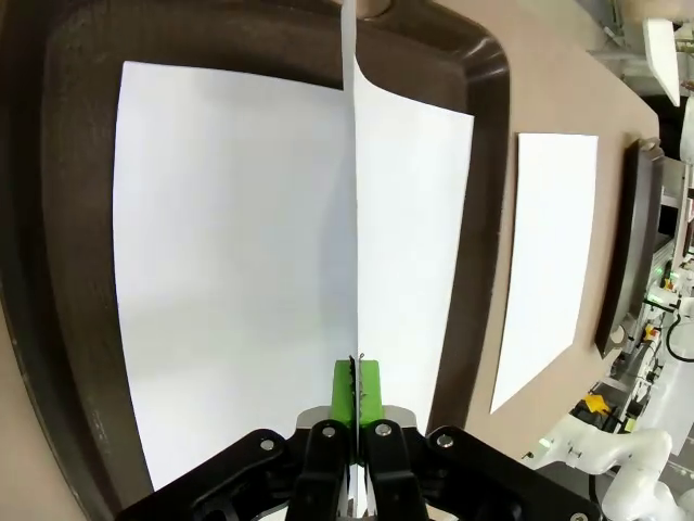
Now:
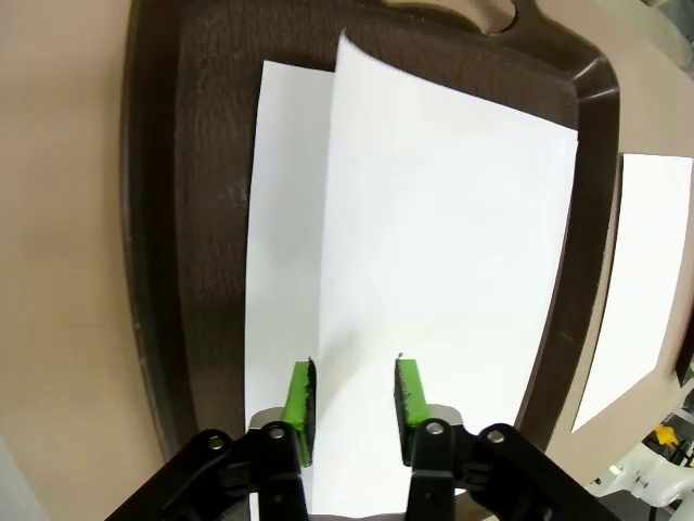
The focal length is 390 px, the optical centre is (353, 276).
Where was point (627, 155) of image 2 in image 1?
[522, 135]
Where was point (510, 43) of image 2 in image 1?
[387, 27]
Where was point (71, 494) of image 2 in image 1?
out of view
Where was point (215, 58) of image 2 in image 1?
[78, 63]
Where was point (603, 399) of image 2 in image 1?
[519, 379]
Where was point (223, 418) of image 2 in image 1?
[117, 431]
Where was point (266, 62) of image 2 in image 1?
[126, 63]
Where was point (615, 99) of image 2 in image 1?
[505, 78]
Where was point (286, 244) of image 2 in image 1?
[154, 248]
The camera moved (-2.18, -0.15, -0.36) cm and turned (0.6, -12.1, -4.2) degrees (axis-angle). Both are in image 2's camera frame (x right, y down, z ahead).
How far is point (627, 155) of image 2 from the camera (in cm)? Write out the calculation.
Same point in image 1: (522, 135)
Lens distortion: too large to triangulate
Depth by eye ≈ 27.1 cm
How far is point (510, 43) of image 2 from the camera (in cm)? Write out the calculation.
Same point in image 1: (387, 27)
Lens distortion: too large to triangulate
Depth by eye ≈ 18.9 cm
